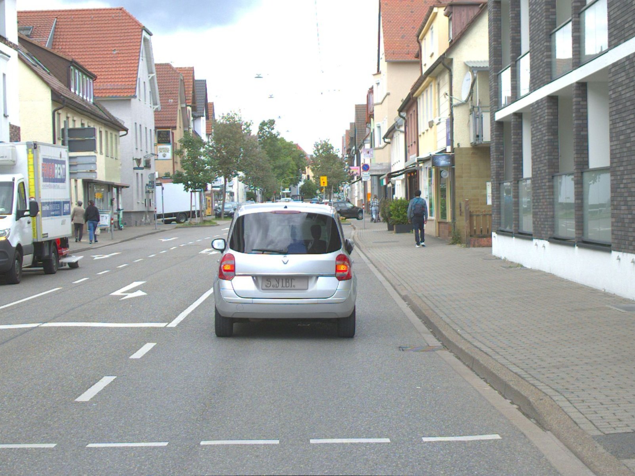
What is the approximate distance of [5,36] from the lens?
1777 inches

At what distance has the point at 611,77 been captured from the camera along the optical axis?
71.1ft

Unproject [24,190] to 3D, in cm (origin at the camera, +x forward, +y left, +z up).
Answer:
(2810, 608, 97)

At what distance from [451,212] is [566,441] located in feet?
131

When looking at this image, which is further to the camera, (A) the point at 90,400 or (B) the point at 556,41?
(B) the point at 556,41

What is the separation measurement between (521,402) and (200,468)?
335 centimetres

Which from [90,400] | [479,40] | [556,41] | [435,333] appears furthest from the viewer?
[479,40]

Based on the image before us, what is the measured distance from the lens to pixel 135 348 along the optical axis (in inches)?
577

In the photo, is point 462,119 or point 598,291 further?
point 462,119

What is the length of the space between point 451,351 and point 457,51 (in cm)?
3440

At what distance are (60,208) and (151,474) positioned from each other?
23.0 metres

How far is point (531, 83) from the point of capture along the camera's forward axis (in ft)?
97.9

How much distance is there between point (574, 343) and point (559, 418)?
4654 mm

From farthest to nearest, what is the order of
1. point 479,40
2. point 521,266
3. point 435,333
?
point 479,40 → point 521,266 → point 435,333

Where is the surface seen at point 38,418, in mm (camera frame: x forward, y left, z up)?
(9882, 2031, -1305)

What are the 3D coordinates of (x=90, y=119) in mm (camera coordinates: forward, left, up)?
(63923, 10706, 5564)

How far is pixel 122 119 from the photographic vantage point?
71096 mm

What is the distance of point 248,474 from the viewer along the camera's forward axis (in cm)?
760

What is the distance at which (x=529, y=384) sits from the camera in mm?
10633

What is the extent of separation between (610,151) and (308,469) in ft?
51.6

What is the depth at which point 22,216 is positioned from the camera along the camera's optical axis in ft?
90.0

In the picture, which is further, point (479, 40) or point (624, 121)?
point (479, 40)

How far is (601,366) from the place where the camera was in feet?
38.1
